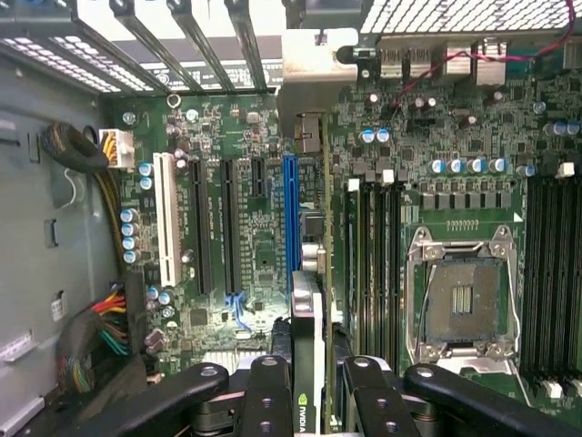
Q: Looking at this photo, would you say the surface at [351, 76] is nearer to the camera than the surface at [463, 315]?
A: Yes
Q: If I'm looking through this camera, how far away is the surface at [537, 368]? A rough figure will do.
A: Around 25 cm
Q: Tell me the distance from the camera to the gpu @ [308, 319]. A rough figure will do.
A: Around 13 cm
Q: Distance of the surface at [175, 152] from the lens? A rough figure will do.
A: Around 23 cm
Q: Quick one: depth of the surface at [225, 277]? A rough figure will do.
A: Around 24 cm
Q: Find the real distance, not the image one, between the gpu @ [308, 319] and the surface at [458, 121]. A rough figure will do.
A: Around 18 cm
